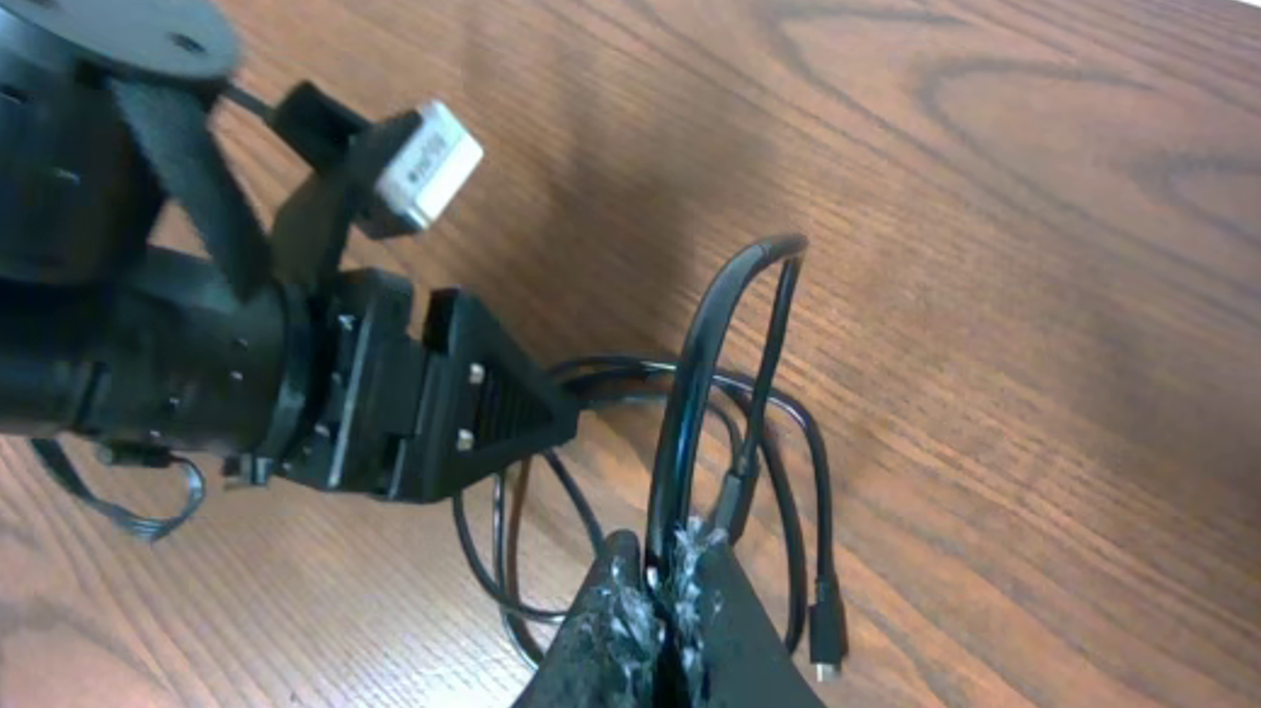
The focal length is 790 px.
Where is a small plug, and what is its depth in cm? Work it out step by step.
Position in the image: (830, 621)
Endpoints: (825, 578), (830, 680)
Size in pixels = sqrt((830 - 825)**2 + (680 - 578)**2) = 102 px
Actual size ~ 3.6 cm
Distance from the camera = focal length * actual size / size in pixels = 790 * 3.6 / 102 = 27.9 cm
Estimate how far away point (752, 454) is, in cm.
32.2
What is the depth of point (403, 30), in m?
0.465
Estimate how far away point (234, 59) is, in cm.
17.1
